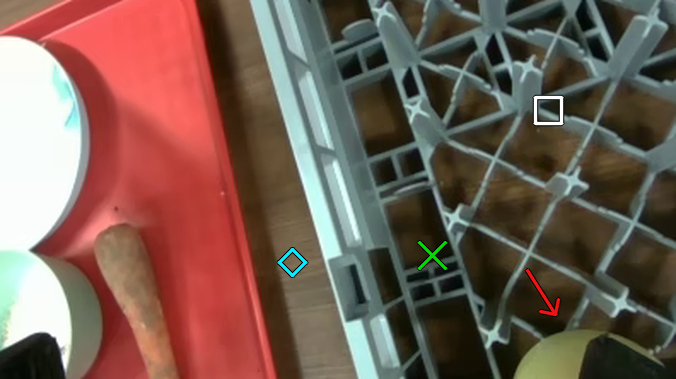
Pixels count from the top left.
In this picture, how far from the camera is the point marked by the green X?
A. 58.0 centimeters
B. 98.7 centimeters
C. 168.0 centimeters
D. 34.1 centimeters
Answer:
D
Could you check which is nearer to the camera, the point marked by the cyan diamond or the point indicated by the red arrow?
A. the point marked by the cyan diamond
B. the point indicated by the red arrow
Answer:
B
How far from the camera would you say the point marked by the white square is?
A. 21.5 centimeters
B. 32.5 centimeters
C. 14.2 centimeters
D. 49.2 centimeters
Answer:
B
